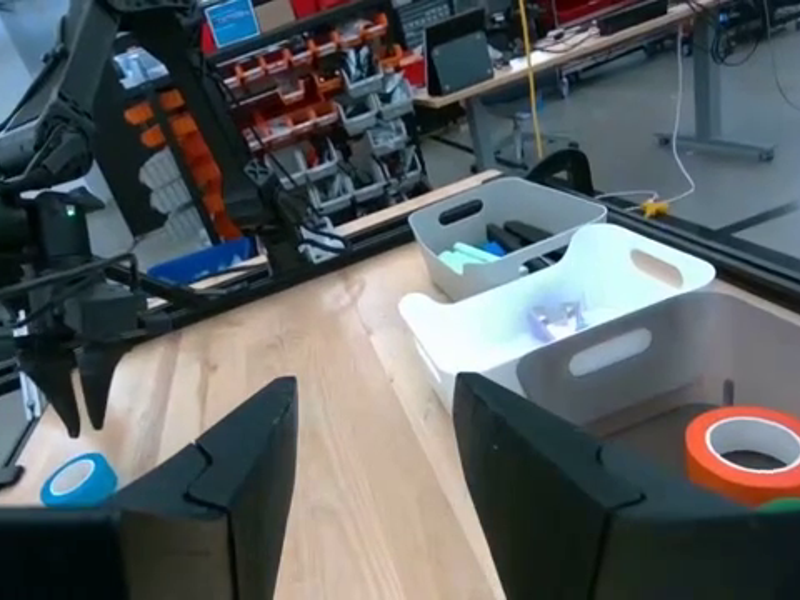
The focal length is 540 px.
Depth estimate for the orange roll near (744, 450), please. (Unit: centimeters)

~30.4 centimetres.

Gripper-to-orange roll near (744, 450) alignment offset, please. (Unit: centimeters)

Right by 23.1 centimetres, then down by 13.0 centimetres.

